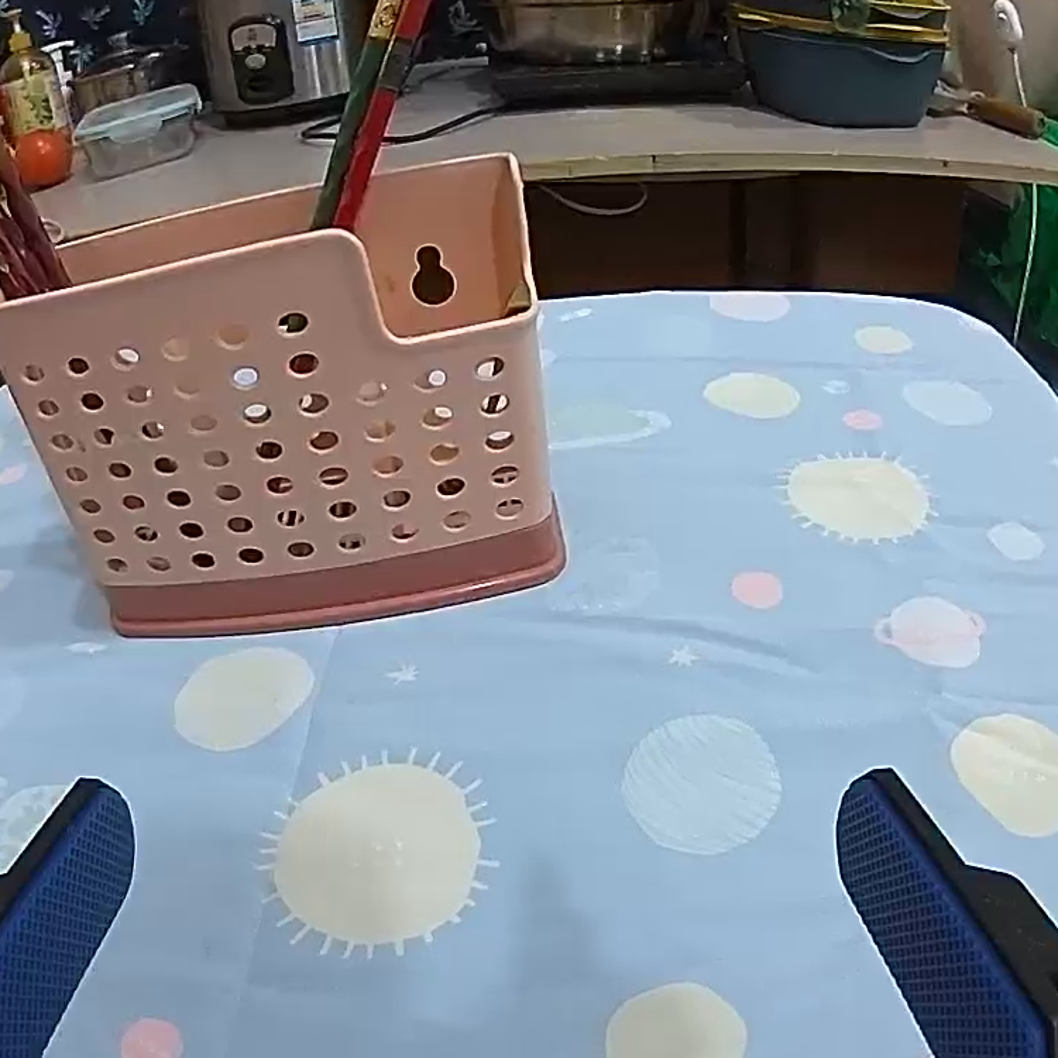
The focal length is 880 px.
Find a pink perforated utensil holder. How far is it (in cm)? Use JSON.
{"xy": [281, 428], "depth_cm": 27.7}
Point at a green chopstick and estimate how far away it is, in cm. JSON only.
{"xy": [343, 147], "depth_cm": 27.2}
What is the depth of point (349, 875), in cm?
24.2
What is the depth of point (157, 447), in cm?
28.0
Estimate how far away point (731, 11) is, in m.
0.77
